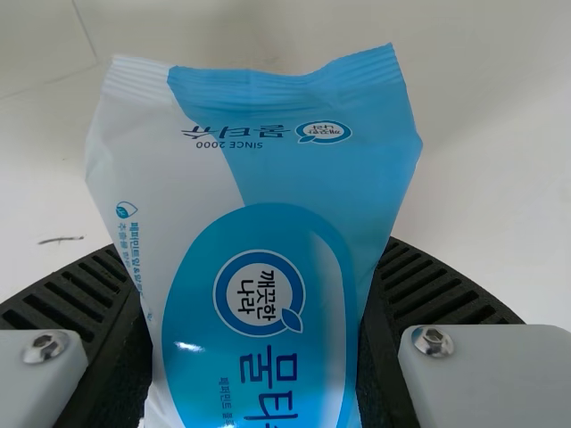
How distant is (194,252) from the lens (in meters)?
0.077

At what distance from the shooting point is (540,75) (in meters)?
0.149

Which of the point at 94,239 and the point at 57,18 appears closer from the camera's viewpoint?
the point at 57,18

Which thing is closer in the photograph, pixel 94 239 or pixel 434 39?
pixel 434 39

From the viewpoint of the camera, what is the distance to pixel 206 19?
0.145 meters

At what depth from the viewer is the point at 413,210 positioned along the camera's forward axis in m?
0.168

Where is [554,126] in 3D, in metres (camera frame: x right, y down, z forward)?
(0.120, -0.039, 0.155)

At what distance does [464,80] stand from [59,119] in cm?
18.1

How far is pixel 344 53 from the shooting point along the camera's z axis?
0.485 ft

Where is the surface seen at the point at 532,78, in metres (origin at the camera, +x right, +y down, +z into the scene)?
(0.106, -0.058, 0.150)

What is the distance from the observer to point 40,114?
0.157 m

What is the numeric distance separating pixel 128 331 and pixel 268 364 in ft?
0.101

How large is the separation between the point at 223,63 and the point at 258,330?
0.117 metres

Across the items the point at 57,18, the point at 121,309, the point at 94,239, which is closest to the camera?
the point at 121,309

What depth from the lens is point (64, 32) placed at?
0.482ft

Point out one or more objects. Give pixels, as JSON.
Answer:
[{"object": "wet wipes pack", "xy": [267, 223]}]

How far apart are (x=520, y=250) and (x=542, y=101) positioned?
71 millimetres

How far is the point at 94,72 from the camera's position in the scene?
0.497 ft
